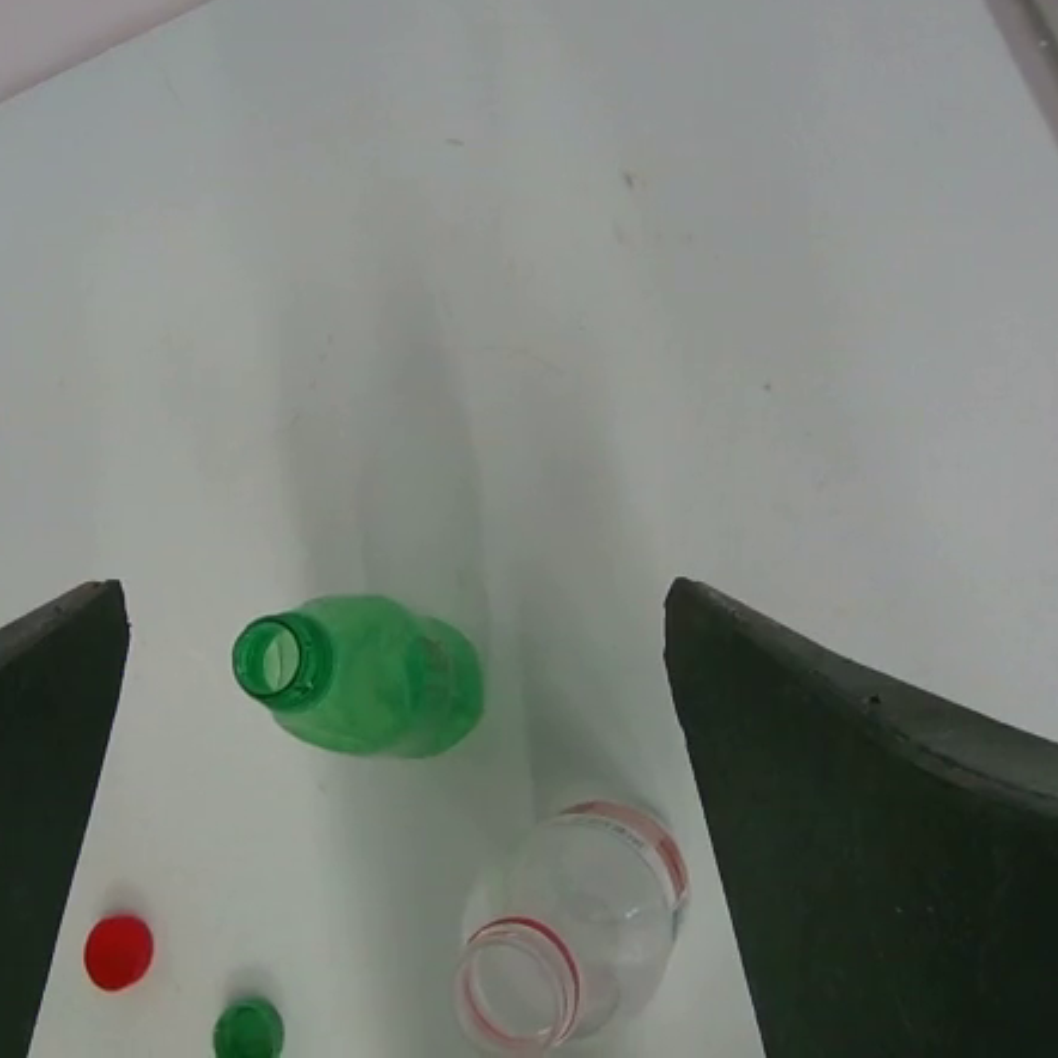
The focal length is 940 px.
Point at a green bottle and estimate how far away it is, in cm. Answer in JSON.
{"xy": [365, 676], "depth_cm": 30.8}
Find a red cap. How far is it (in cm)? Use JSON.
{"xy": [118, 949], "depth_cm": 44.6}
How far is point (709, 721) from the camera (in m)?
0.127
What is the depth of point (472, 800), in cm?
41.4
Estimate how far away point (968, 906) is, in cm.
6.9
